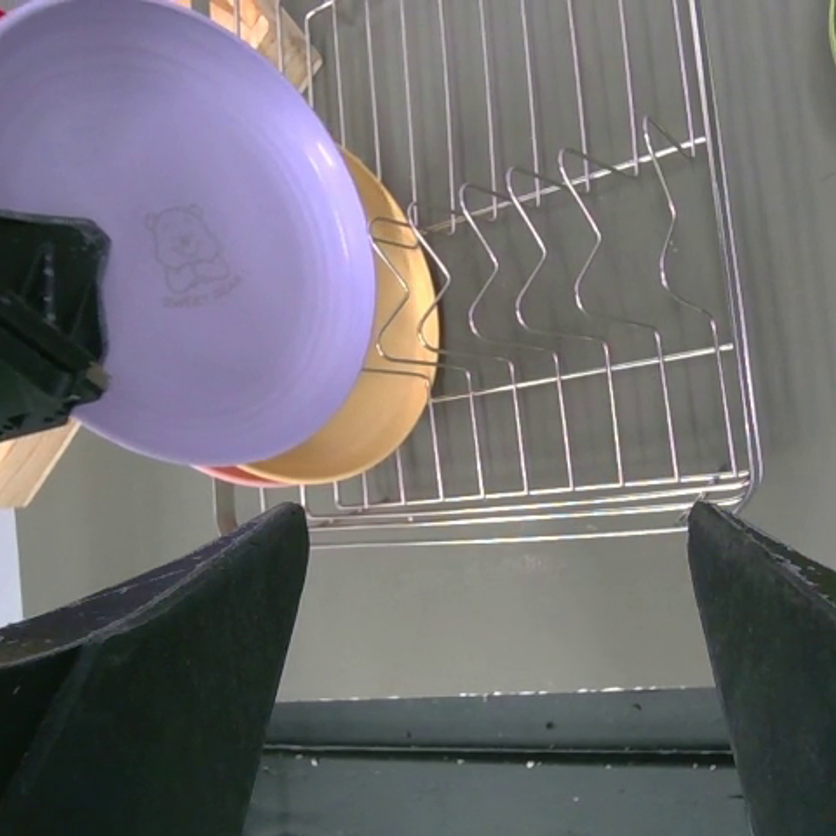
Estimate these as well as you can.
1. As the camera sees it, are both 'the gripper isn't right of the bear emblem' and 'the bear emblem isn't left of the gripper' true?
No
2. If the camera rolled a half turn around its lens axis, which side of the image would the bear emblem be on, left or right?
Right
